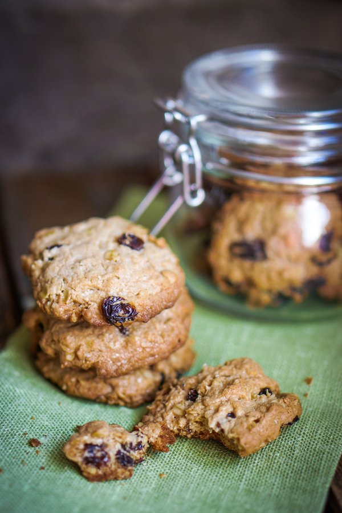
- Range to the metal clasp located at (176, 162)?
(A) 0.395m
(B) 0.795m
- A
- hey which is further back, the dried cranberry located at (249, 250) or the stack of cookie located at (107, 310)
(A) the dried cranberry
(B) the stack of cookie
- A
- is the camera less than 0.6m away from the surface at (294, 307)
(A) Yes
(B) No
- A
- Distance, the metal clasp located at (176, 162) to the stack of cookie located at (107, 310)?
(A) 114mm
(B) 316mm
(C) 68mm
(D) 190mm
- A
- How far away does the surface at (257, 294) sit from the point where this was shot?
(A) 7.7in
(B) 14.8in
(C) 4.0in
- B
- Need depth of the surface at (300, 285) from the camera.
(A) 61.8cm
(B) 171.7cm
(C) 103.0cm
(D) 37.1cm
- D
